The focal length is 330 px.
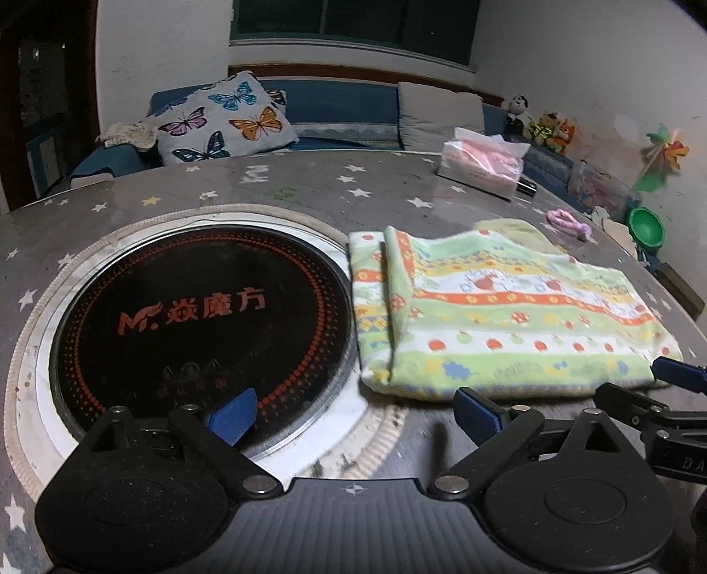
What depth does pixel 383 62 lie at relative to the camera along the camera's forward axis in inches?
77.01

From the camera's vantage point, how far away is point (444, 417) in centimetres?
16.9

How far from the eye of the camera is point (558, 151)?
5.541ft

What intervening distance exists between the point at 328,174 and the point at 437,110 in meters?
1.65

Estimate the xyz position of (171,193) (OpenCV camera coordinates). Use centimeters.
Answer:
(-22.6, -14.4, 33.9)

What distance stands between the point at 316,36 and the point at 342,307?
260.2 cm

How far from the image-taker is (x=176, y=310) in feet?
0.68

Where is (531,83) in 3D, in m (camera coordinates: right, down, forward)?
(1.298, -1.683, 1.737)

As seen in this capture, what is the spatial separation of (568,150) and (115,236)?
238.1 centimetres

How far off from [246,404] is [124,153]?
51.31 inches

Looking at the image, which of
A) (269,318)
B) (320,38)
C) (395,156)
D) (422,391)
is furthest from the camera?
(320,38)

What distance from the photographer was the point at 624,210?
1.25m

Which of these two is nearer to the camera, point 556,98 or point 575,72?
point 575,72

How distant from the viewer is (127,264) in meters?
0.24

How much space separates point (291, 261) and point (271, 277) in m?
0.03

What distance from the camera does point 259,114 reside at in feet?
4.04

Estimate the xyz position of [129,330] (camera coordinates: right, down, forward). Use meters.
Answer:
(-0.158, 0.014, 0.189)

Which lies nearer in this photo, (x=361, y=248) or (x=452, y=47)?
(x=361, y=248)

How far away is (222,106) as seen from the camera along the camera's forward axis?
1.16 metres

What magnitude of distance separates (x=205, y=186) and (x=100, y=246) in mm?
153

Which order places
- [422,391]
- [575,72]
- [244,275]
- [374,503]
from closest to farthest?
[374,503], [422,391], [244,275], [575,72]

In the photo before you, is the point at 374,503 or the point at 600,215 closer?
the point at 374,503

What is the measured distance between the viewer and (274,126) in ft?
4.19
